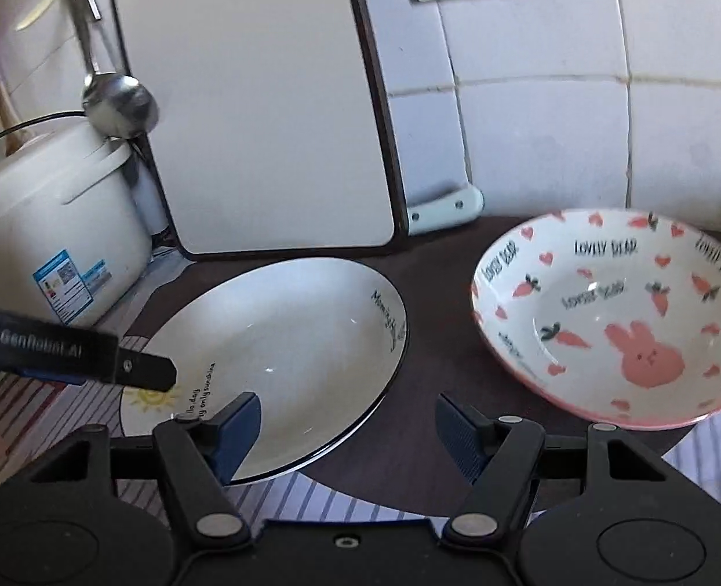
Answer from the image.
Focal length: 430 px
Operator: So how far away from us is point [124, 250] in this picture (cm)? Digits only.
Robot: 43.2
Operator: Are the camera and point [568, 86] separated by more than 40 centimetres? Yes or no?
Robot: No
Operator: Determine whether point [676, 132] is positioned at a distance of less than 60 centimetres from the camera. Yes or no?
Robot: Yes
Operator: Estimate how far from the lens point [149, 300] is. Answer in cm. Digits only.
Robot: 41.7
